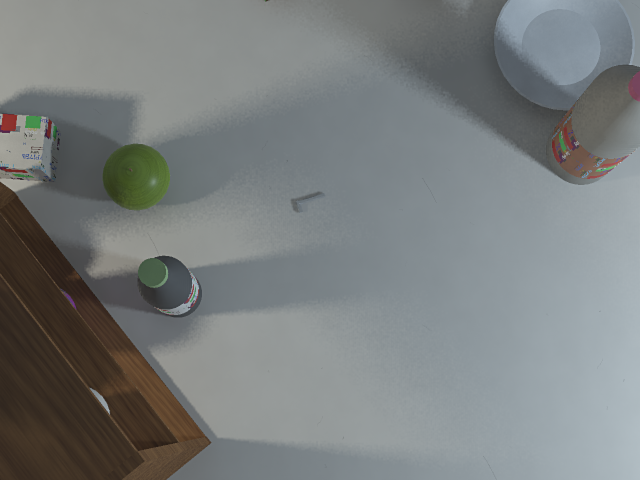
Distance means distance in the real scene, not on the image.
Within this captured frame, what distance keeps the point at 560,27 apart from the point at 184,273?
592 mm

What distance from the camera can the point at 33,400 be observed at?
90.6 centimetres

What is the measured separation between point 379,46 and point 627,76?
0.389 meters

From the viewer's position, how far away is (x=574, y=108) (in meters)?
1.341

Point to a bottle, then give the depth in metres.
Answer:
(169, 286), 1.296 metres

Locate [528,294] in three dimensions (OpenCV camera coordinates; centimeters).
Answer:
(26.2, 6.8, 147.5)

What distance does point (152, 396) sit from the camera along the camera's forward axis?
57.00 inches

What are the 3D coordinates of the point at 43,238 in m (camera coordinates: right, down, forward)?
(-0.347, -0.002, 1.476)

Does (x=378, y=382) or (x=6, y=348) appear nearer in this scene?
(x=6, y=348)

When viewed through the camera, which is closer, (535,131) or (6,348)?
(6,348)

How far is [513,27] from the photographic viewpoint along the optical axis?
1.514m

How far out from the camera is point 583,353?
1.464m

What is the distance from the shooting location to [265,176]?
4.913 feet

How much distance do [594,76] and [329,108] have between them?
13.49 inches

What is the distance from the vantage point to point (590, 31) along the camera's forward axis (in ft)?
4.989

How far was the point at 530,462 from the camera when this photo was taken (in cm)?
144.5

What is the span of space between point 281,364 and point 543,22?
0.555 m

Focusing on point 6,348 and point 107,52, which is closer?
point 6,348
